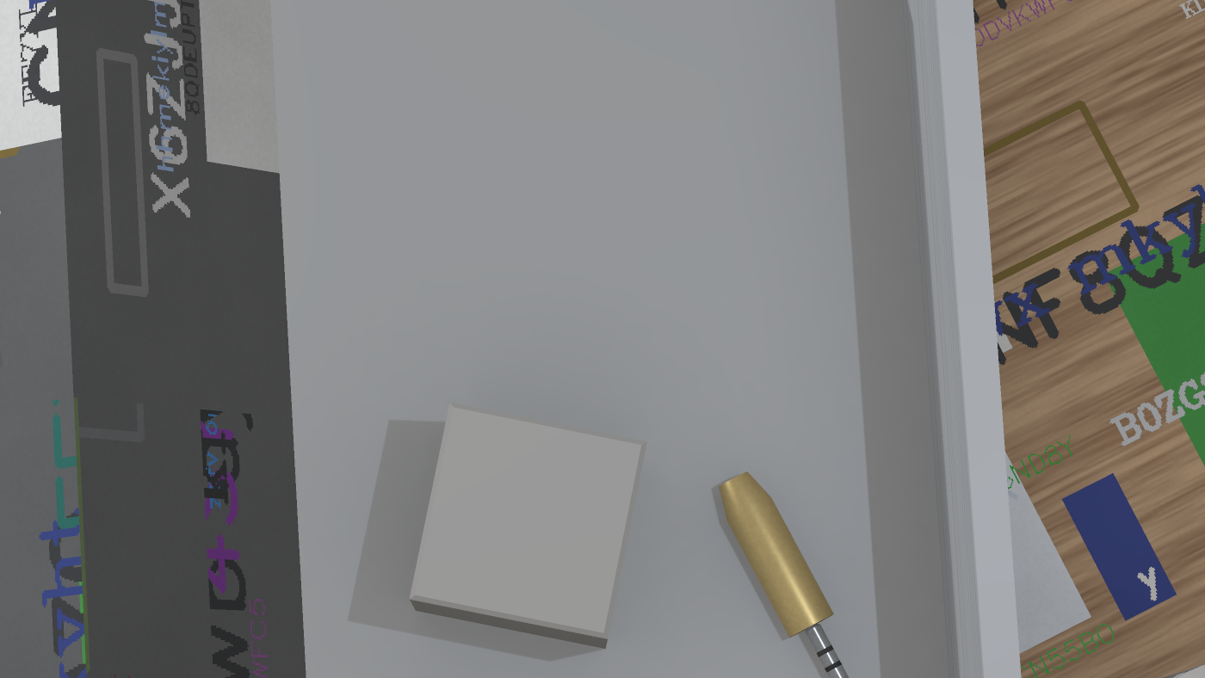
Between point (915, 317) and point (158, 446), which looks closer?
point (158, 446)

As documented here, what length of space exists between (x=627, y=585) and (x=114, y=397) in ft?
0.583

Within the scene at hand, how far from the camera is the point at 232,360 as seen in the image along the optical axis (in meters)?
0.775

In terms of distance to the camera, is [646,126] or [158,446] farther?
[646,126]

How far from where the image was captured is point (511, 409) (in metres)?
0.901

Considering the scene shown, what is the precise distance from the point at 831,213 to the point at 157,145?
18.9cm

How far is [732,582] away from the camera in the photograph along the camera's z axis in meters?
0.897

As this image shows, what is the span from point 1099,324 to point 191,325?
22.4 centimetres

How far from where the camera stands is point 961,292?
2.730ft

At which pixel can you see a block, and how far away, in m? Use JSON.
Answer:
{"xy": [528, 525], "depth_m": 0.858}

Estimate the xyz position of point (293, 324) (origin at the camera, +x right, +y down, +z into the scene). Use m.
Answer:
(-0.064, -0.003, 0.903)

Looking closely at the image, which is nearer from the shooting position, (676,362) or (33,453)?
(33,453)

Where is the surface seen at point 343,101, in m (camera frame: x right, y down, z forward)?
(-0.054, -0.049, 0.909)

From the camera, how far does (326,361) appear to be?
35.51 inches

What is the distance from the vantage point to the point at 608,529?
2.817ft

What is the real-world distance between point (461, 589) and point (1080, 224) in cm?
15.6

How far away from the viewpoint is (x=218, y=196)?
30.63 inches

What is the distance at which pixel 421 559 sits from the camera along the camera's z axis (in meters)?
0.858
